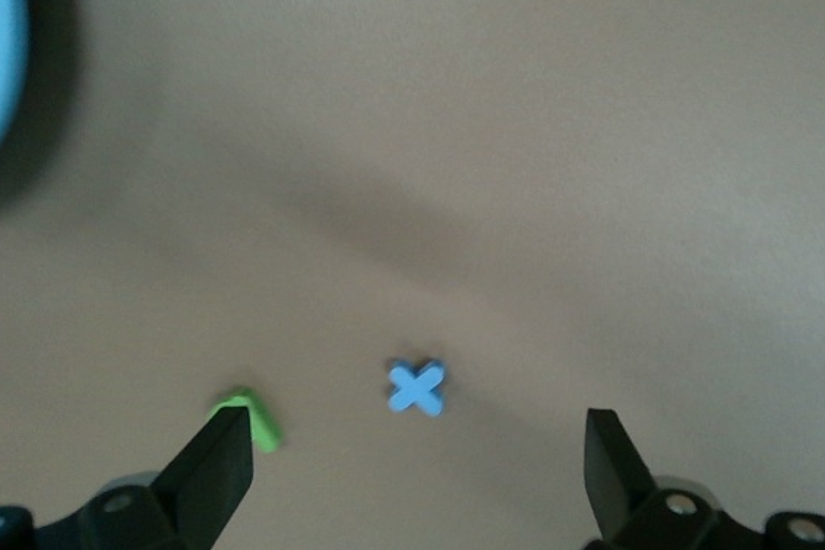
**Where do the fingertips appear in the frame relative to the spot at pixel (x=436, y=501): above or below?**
above

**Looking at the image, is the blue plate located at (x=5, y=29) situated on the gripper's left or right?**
left

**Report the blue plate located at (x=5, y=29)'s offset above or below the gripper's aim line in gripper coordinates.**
up by 13.2 cm

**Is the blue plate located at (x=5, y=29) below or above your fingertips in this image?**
above

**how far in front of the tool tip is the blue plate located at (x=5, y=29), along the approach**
roughly 5.9 cm

